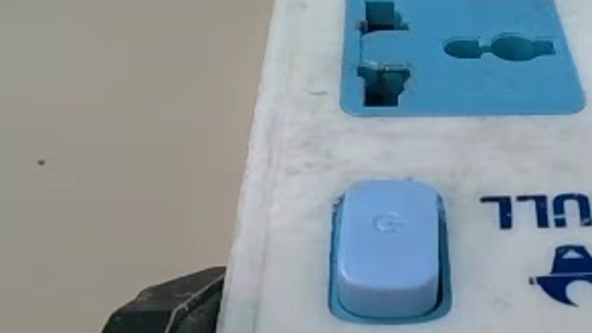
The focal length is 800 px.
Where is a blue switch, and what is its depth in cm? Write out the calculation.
Pixel: (382, 253)
Edges: (332, 251), (445, 251)
Span in the image = 445 - 332 = 113 px
Physical span ~ 1.1 cm
Depth = focal length * physical span / span in the image = 800 * 1.1 / 113 = 7.8 cm
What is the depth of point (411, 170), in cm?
9.0
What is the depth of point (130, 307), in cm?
7.7
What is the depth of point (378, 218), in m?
0.081
